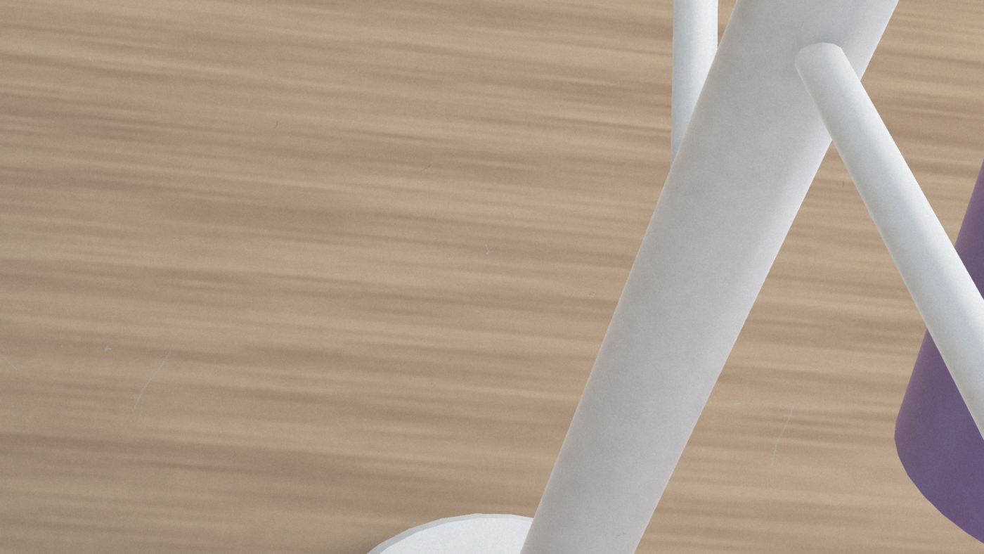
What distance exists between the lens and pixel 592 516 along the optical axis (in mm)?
416

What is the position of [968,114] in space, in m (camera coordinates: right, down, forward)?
(0.151, -0.051, 0.668)

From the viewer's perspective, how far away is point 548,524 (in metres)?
0.429

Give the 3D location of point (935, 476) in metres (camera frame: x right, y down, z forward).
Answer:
(0.084, 0.038, 0.398)

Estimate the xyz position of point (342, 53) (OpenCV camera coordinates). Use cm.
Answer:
(-4.5, -6.7, 63.5)

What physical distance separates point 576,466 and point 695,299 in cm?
6.4

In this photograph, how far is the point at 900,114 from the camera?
663 mm

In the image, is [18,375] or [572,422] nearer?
[572,422]

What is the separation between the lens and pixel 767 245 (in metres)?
0.348

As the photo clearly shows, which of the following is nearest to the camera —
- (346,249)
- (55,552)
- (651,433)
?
(651,433)

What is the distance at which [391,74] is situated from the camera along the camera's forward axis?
2.079 ft

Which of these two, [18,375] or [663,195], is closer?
[663,195]

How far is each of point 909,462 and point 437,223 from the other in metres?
0.224

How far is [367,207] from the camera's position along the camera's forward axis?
1.974ft

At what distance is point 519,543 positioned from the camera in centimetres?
52.9

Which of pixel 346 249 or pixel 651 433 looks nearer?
pixel 651 433

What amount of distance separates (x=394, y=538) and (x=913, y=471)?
0.162 metres

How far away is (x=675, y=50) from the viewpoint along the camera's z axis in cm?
38.9

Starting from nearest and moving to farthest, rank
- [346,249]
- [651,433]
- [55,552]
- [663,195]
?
1. [663,195]
2. [651,433]
3. [55,552]
4. [346,249]

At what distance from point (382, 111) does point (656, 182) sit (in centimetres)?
8.4

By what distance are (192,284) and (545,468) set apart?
10.8cm

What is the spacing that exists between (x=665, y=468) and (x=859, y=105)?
13.2 cm

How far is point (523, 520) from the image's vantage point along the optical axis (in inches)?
20.98
